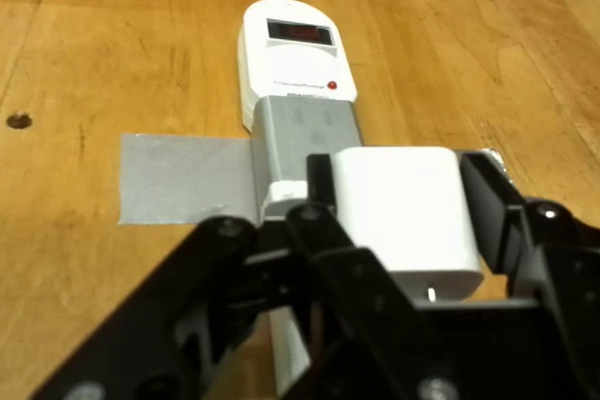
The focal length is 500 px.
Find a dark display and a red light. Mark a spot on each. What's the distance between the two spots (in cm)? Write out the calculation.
Dark display: at (299, 32), depth ≈ 24.0 cm
Red light: at (332, 84), depth ≈ 22.8 cm
Offset across the image ≈ 3.1 cm
Depth offset = 24.0 − 22.8 = 1.2 cm
Distance = √(offset across the image² + depth offset²) = √(3.1² + 1.2²) = 3.3 cm
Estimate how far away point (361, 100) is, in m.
0.273
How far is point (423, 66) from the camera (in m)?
0.309
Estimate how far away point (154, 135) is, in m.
0.220
